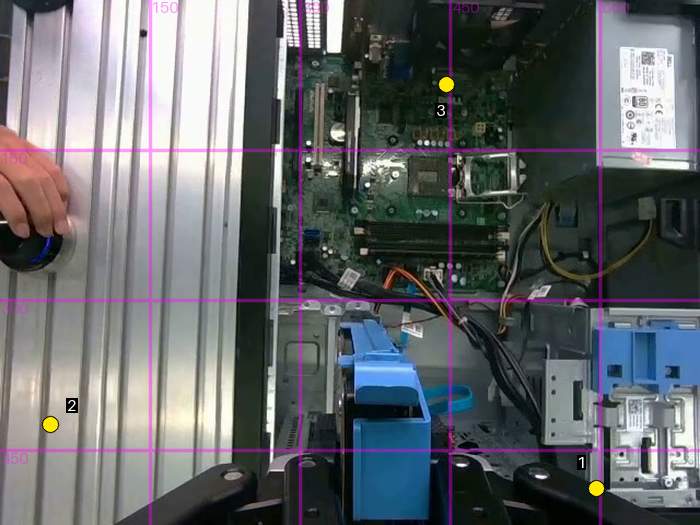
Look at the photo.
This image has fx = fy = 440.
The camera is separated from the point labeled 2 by 444 mm.
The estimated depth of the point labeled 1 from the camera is 104 mm.
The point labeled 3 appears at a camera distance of 463 mm.
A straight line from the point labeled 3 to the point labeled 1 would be 440 mm long.
